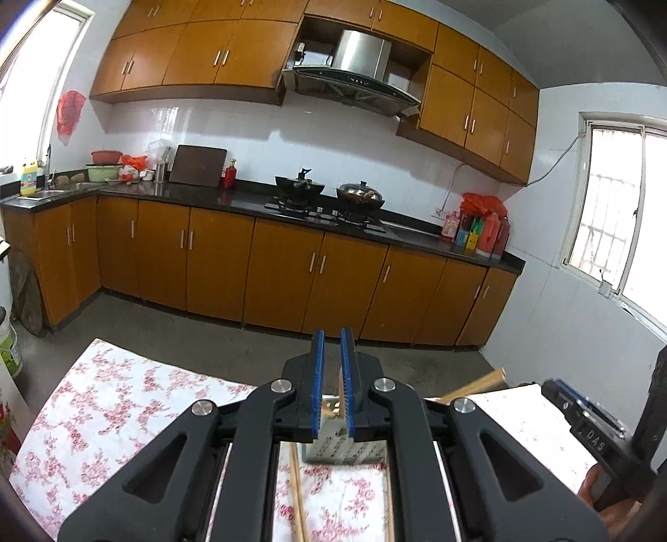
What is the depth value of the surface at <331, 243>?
Looking through the camera, the surface at <331, 243> is about 1375 mm away.
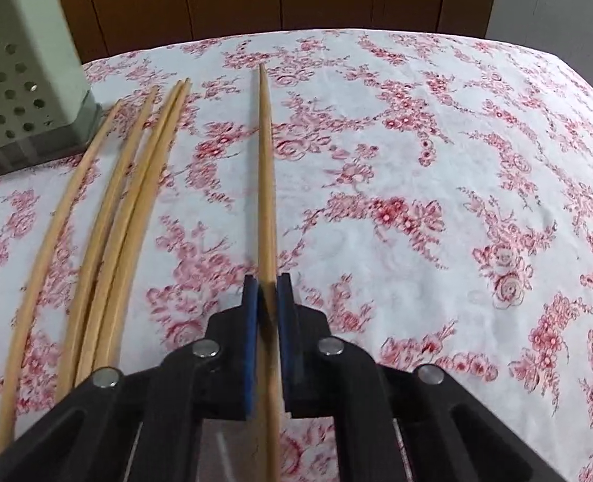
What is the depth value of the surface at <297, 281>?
Looking through the camera, the surface at <297, 281> is about 135 mm away.
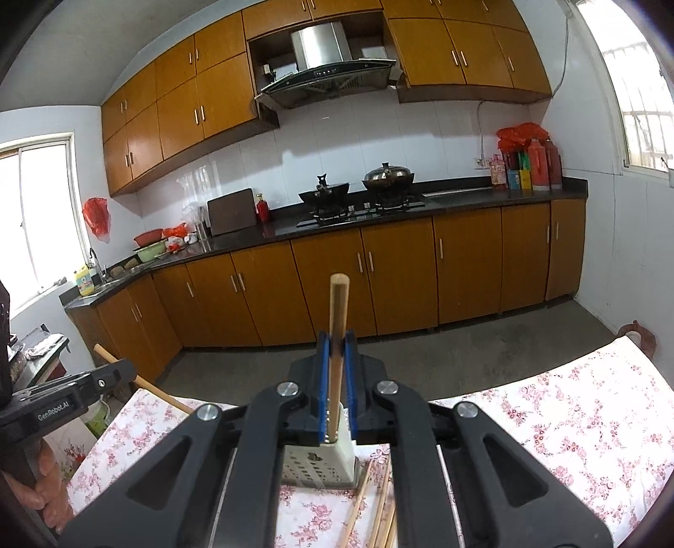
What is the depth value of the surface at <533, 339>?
Looking through the camera, the surface at <533, 339> is about 1143 mm away.
